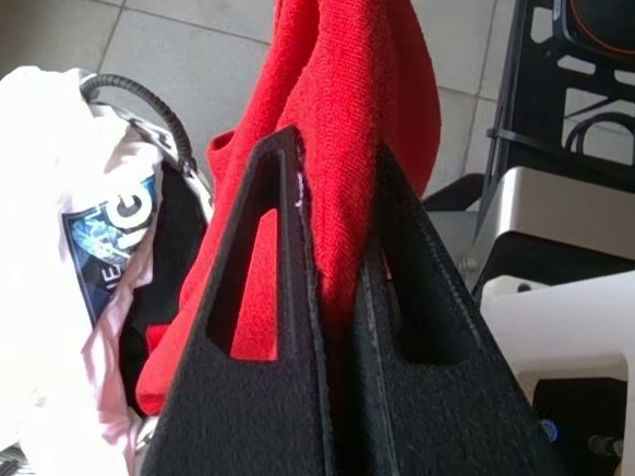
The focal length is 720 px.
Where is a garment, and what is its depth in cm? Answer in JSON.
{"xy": [54, 228], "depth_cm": 73.3}
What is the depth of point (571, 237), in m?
0.55
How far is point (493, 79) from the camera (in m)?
1.20
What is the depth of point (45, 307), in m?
0.71
